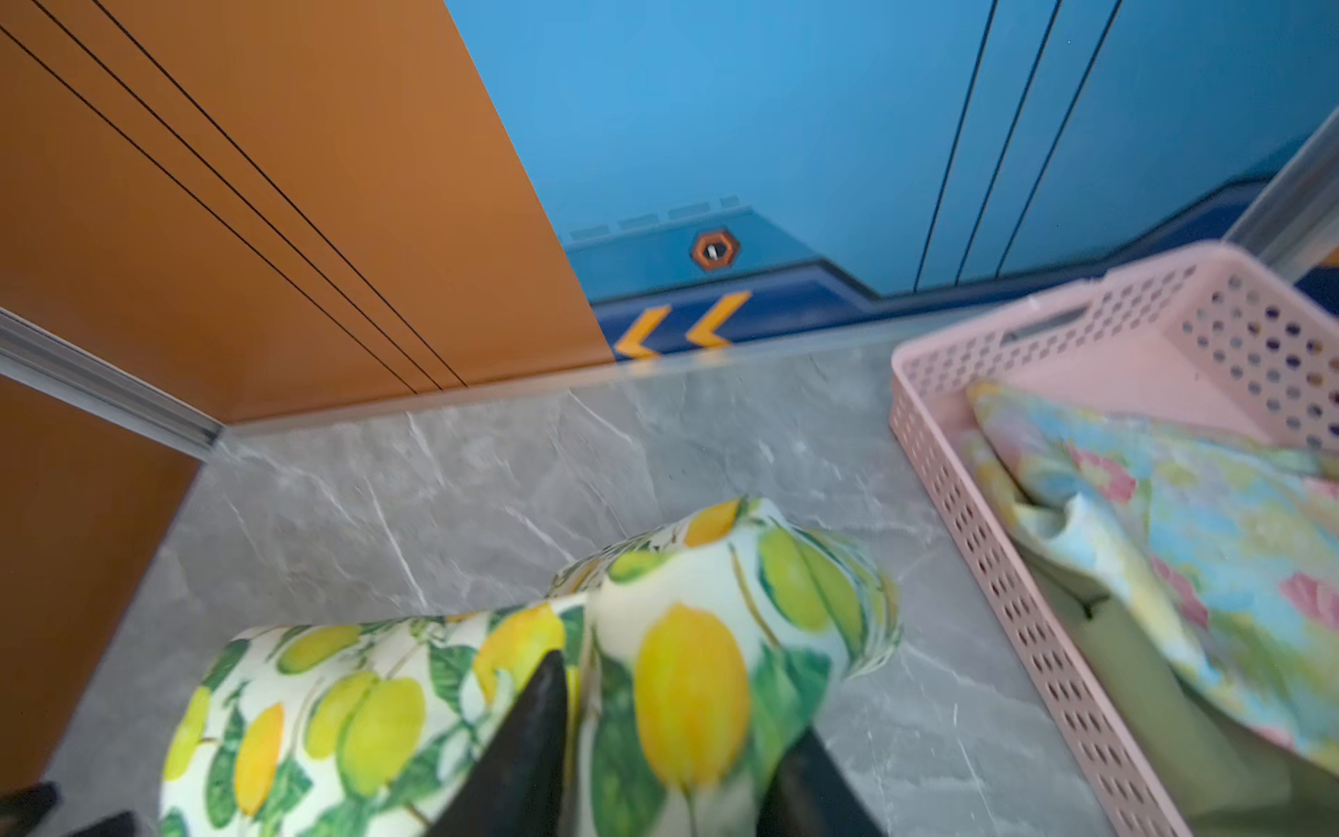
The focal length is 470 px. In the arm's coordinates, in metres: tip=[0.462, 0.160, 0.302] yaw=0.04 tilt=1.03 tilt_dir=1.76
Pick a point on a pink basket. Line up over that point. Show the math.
Pink basket: at (964, 506)
Where the gripper would land: (657, 676)
Error right in the image ≈ 0.159 m
Error up in the image ≈ 0.112 m
Image right, in the arm's axes = (cos(yaw), sin(yaw)) = (cos(0.04), sin(0.04)) = (0.999, 0.040)
Image up, in the arm's axes = (-sin(yaw), cos(yaw)) = (-0.040, 0.999)
Move = error right × image right + error up × image up = 0.159 × (0.999, 0.040) + 0.112 × (-0.040, 0.999) = (0.154, 0.118) m
New position = tip + move = (0.462, 0.160) + (0.154, 0.118) = (0.616, 0.278) m
Length of the move = √(0.154² + 0.118²) = 0.194 m
Lined up to begin with (within 0.02 m)? 0.194 ≥ 0.02, so no
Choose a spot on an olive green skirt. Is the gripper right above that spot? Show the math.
Olive green skirt: at (1130, 688)
Where the gripper would land: (657, 676)
Error right in the image ≈ 0.187 m
Error up in the image ≈ 0.006 m (measured parallel to the ground, though from here the point appears below the landing spot)
Image right, in the arm's axes = (cos(yaw), sin(yaw)) = (cos(0.04), sin(0.04)) = (0.999, 0.040)
Image up, in the arm's axes = (-sin(yaw), cos(yaw)) = (-0.040, 0.999)
Move = error right × image right + error up × image up = 0.187 × (0.999, 0.040) + 0.006 × (-0.040, 0.999) = (0.187, 0.013) m
New position = tip + move = (0.462, 0.160) + (0.187, 0.013) = (0.649, 0.173) m
Length of the move = √(0.187² + 0.013²) = 0.187 m
Lined up (within 0.02 m)? 0.187 ≥ 0.02, so no
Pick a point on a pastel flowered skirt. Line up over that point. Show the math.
Pastel flowered skirt: at (1196, 522)
Where the gripper would land: (657, 676)
Error right in the image ≈ 0.300 m
Error up in the image ≈ 0.098 m
Image right, in the arm's axes = (cos(yaw), sin(yaw)) = (cos(0.04), sin(0.04)) = (0.999, 0.040)
Image up, in the arm's axes = (-sin(yaw), cos(yaw)) = (-0.040, 0.999)
Move = error right × image right + error up × image up = 0.300 × (0.999, 0.040) + 0.098 × (-0.040, 0.999) = (0.296, 0.110) m
New position = tip + move = (0.462, 0.160) + (0.296, 0.110) = (0.758, 0.270) m
Length of the move = √(0.296² + 0.110²) = 0.316 m
Lined up to begin with (within 0.02 m)? 0.316 ≥ 0.02, so no
